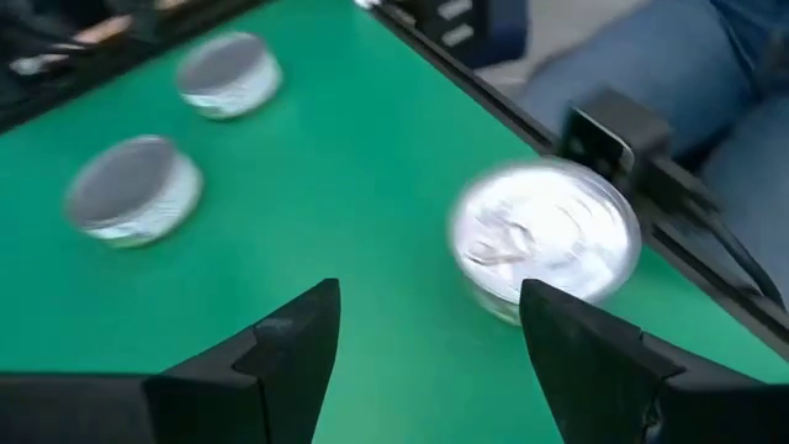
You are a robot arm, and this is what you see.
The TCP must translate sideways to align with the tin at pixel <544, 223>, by 6.1 cm to the right.
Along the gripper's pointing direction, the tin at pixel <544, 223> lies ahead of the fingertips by 8.7 cm.
